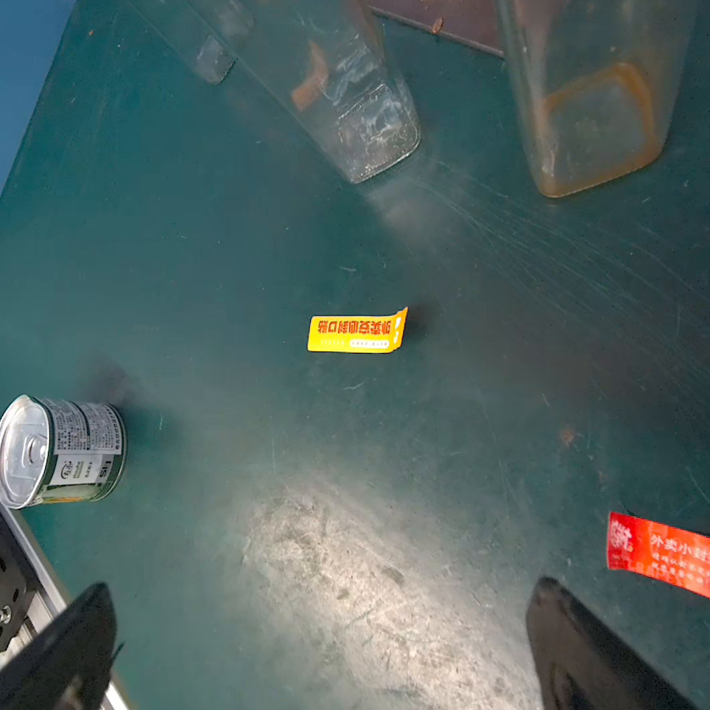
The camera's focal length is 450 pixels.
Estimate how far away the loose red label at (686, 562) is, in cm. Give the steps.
True size ≈ 2.2 cm
Edges: (676, 586), (698, 534)
Size in pixels = √((698 − 676)² + (586 − 534)²) = 56 px
Distance = focal length × true size ÷ size in pixels = 450 × 2.2 ÷ 56 = 17.7 cm
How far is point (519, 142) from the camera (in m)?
0.245
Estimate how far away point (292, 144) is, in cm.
33.1
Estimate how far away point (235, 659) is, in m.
0.285
